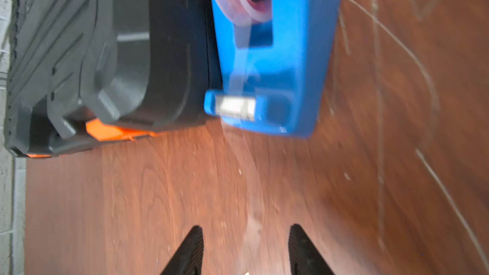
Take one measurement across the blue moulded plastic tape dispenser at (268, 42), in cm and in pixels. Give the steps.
Actual size ~ 5.8 cm
Edges: (217, 42), (332, 43)
Size in pixels = sqrt((332 - 217)**2 + (43 - 42)**2) = 115 px
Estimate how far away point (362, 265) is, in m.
0.09
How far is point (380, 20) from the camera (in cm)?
9.2
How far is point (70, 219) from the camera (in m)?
0.33
